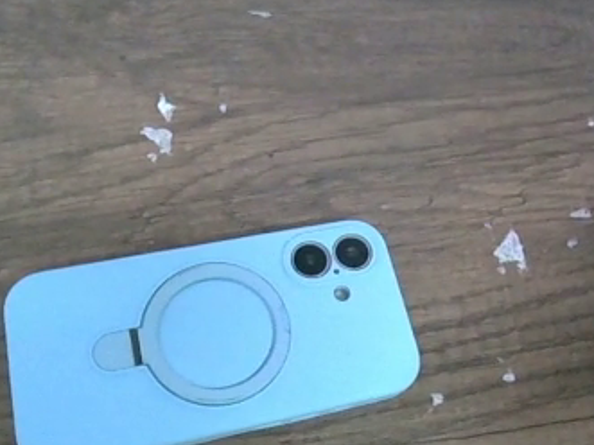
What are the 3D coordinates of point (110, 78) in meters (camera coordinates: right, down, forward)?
(-0.085, -0.066, 0.329)

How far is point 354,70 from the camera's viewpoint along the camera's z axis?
1.135 ft

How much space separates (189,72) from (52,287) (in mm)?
122

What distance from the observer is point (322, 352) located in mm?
270

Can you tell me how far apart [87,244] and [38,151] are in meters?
0.050

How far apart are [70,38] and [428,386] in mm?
226

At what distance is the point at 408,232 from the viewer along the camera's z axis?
12.21 inches

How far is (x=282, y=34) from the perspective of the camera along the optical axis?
351 millimetres

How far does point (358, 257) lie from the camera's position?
289 mm

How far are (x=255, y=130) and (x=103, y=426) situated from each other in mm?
146

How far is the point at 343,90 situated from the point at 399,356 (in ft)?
0.442

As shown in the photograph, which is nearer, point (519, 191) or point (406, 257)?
point (406, 257)

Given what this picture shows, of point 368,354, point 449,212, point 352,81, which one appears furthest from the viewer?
point 352,81

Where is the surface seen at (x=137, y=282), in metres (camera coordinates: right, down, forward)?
(-0.062, 0.024, 0.275)

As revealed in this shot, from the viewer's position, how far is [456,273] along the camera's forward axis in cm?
30.4

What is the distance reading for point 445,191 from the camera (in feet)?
1.055

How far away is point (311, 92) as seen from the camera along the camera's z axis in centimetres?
33.8

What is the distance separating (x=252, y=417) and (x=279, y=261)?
0.207 ft

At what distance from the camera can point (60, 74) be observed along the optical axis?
0.327 meters

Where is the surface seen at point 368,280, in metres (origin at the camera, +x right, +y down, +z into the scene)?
(0.029, 0.024, 0.285)

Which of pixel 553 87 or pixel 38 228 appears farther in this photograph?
pixel 553 87

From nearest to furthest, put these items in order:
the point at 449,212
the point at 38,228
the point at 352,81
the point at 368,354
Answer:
the point at 368,354
the point at 38,228
the point at 449,212
the point at 352,81

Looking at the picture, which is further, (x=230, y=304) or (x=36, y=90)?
(x=36, y=90)
